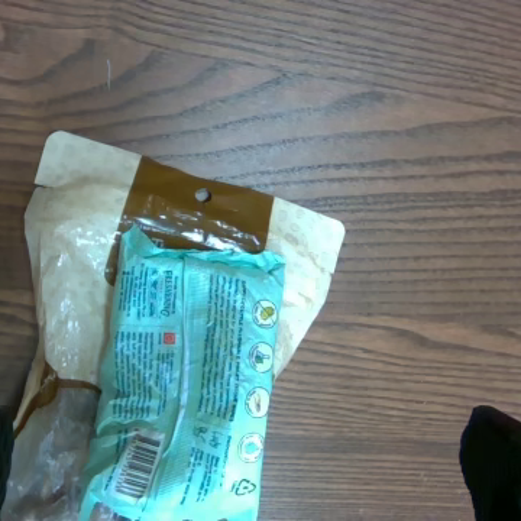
TCP approach distance the barcode located at [139, 456] (centimetres) = 7.0
the teal packet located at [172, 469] relative offset (hand frame) (centimetres; count left and down and forward as positive) = 2.3, 9.3, 6.8
Wrist image vertical direction from the gripper's centerline for the barcode located at [139, 456] = down
sideways offset of the barcode located at [139, 456] from fingertips (centimetres; count left as positive) = 3.7
